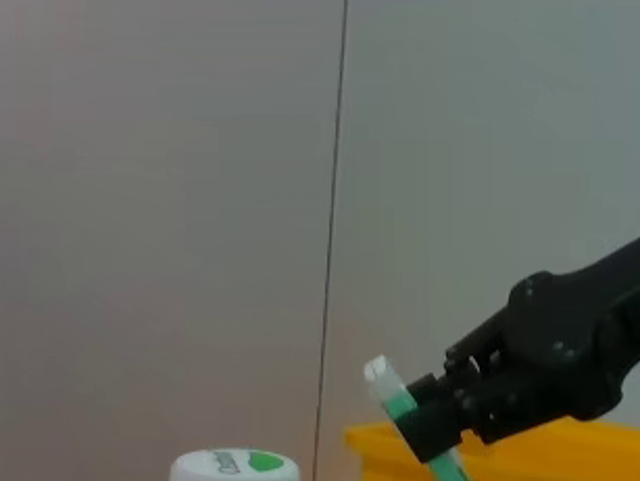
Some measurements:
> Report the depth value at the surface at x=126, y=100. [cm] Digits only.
58.7
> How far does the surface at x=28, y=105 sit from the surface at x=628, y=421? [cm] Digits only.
61.7
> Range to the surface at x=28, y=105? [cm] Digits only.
54.9
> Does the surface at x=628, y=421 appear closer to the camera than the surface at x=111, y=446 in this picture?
no
